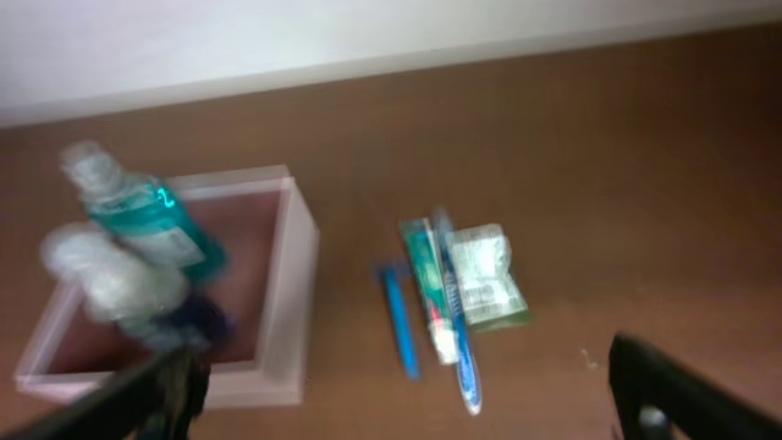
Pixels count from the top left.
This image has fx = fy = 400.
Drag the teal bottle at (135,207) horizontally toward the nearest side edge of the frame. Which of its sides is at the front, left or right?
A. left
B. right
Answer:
A
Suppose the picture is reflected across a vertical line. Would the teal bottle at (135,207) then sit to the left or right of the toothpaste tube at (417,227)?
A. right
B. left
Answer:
A
